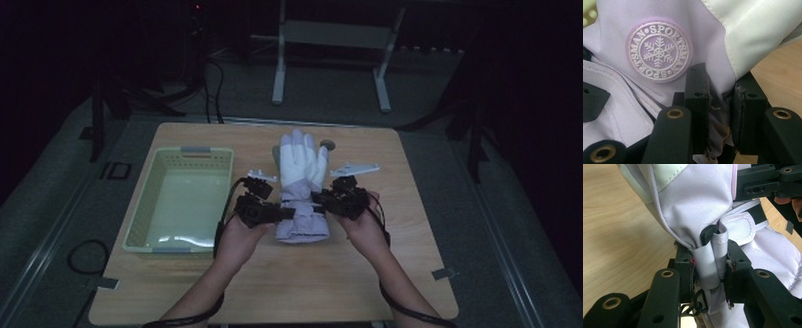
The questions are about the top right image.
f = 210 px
<question>Grasp planning: width of the round snowflake badge near [658, 51]?</question>
<answer>About 25 millimeters.</answer>
<question>Where along the depth axis is the fabric near [718, 101], counting from the camera?</question>
<answer>About 93 millimeters.</answer>
<question>Could you estimate how far the round snowflake badge near [658, 51] is from the camera?</question>
<answer>About 86 millimeters.</answer>
